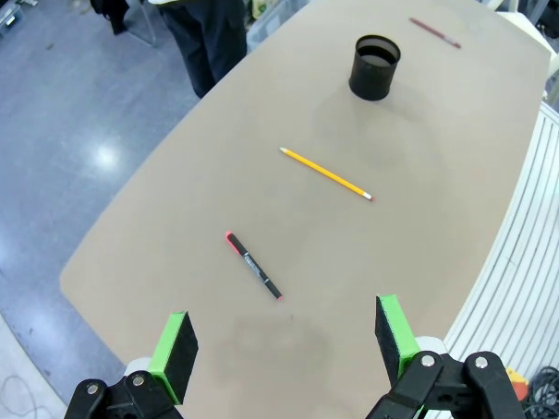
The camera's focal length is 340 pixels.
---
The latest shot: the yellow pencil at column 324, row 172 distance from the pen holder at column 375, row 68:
0.200 metres
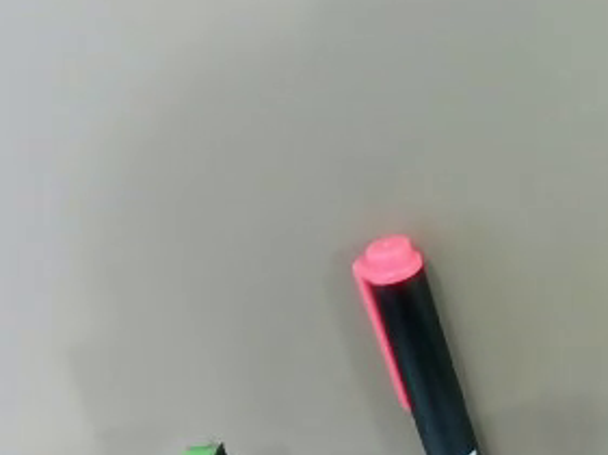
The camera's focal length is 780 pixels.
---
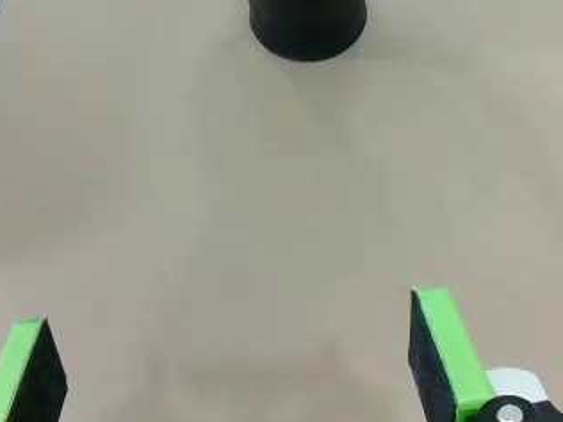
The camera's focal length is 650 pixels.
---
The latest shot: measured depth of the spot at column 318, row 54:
0.419 metres
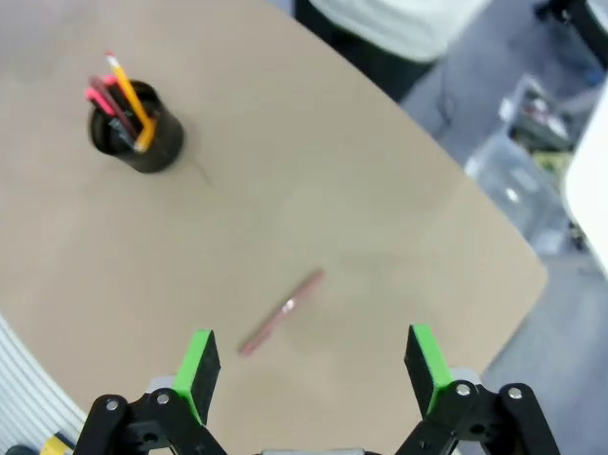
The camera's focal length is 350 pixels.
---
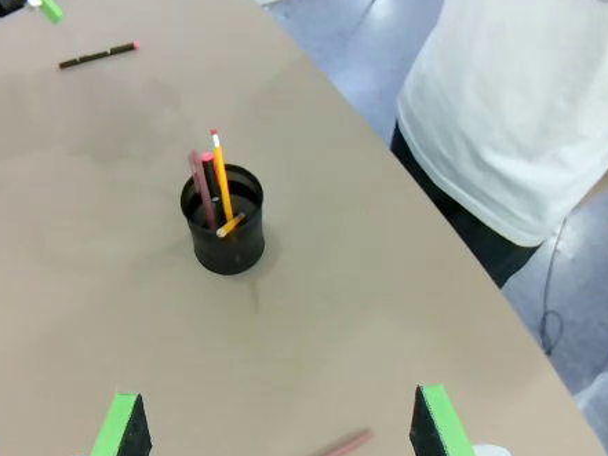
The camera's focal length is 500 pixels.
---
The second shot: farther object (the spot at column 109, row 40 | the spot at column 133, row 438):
The spot at column 133, row 438
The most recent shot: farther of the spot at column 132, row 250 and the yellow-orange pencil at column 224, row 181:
The spot at column 132, row 250
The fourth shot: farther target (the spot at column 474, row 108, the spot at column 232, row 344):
The spot at column 474, row 108
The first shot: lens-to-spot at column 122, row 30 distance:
2.055 metres
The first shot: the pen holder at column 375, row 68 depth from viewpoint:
0.519 metres
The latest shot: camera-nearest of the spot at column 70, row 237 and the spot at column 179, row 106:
The spot at column 70, row 237
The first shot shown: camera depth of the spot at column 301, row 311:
0.491 metres
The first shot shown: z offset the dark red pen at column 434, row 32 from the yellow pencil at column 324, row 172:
0.106 metres
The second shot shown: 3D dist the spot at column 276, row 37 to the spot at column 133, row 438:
0.099 metres
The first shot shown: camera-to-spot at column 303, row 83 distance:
0.627 metres
